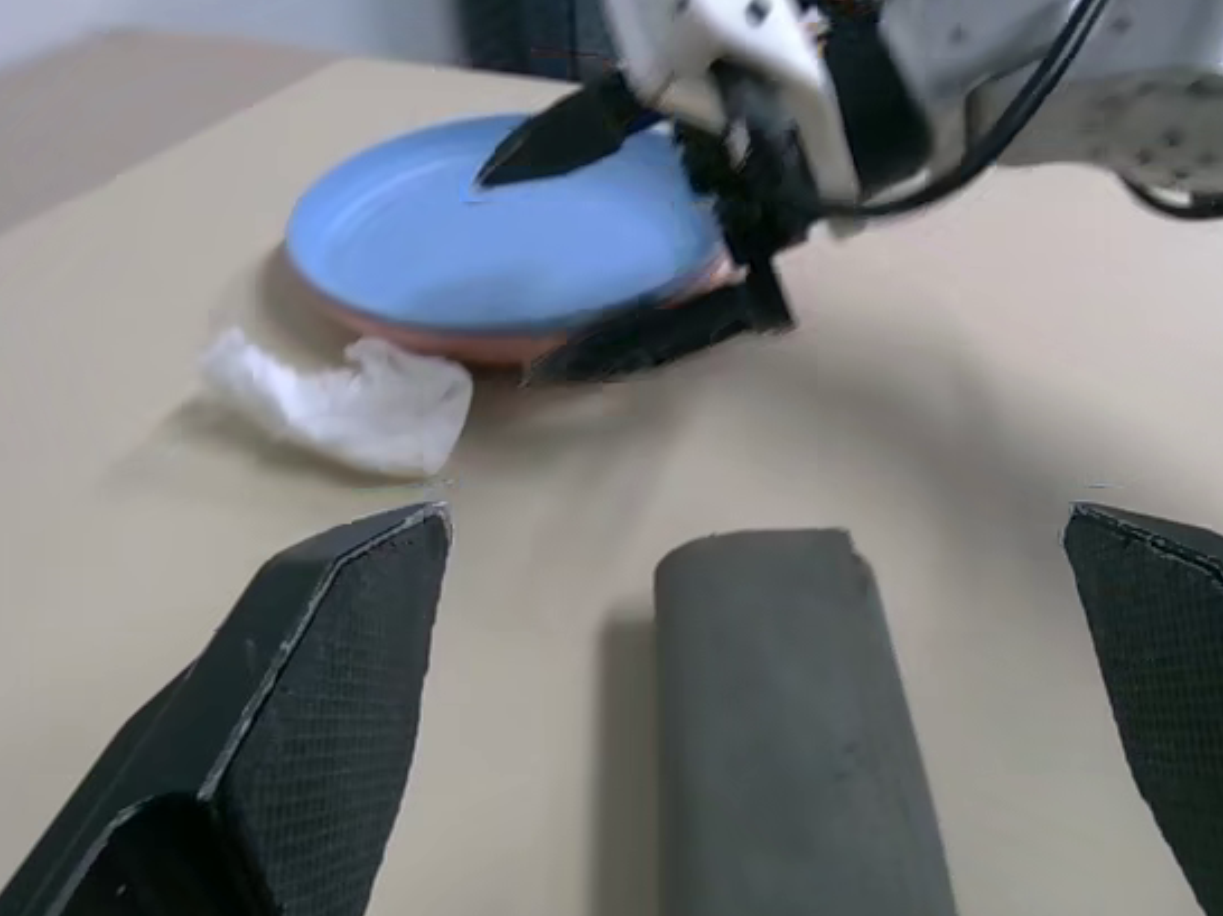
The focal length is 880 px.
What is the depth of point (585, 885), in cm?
19.8
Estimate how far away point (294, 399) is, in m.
0.295
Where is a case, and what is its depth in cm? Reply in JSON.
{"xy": [787, 767], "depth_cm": 18.5}
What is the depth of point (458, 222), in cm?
41.7
